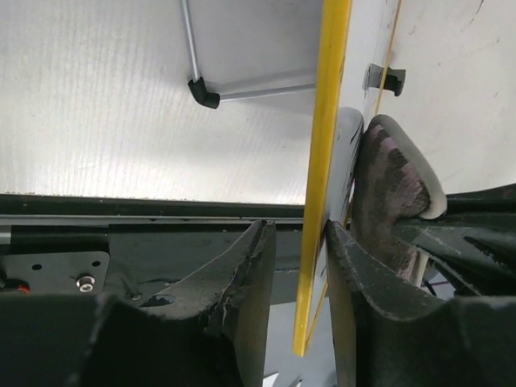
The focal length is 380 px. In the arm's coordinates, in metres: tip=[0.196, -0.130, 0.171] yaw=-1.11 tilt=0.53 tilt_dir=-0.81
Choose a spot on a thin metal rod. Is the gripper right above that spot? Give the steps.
Thin metal rod: pixel (190, 47)
Going straight down, the gripper lands at: (299, 229)
Error right in the picture ≈ 0.004 m
Error up in the picture ≈ 0.020 m
Picture right, in the arm's axes = (cos(yaw), sin(yaw)) = (cos(-1.11), sin(-1.11)) = (0.445, -0.896)
Picture up, in the arm's axes = (-sin(yaw), cos(yaw)) = (0.896, 0.445)
Move = error right × picture right + error up × picture up = 0.004 × (0.445, -0.896) + 0.020 × (0.896, 0.445) = (0.020, 0.005) m
Goal = tip + move = (0.196, -0.130) + (0.020, 0.005) = (0.216, -0.125) m
Length of the move = √(0.020² + 0.005²) = 0.021 m
Lined up (within 0.02 m)? 0.021 ≥ 0.02, so no
